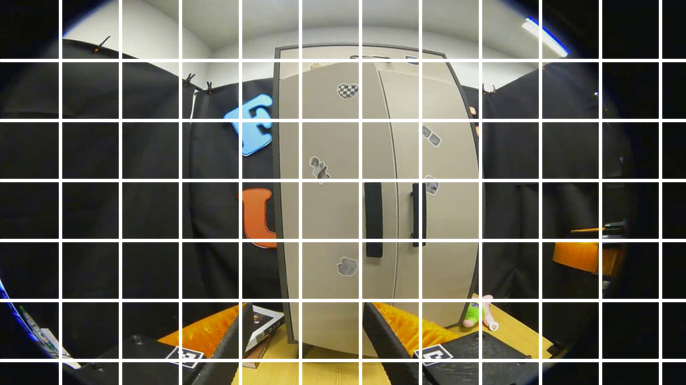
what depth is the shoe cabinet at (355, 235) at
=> Estimated at 0.386 meters.
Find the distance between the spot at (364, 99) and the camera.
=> 0.390 meters or so.
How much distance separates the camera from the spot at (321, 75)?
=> It's about 0.417 meters away.
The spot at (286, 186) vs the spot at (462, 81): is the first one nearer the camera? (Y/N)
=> Y
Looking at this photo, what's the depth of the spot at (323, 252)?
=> 0.397 meters, roughly.
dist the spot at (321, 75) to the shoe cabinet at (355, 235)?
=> Around 0.390 meters.
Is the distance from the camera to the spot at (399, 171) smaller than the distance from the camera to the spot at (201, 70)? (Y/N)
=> Y
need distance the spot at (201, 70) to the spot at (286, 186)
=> Roughly 1.716 meters in a straight line.
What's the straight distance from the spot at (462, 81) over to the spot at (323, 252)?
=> They're about 1.509 meters apart.
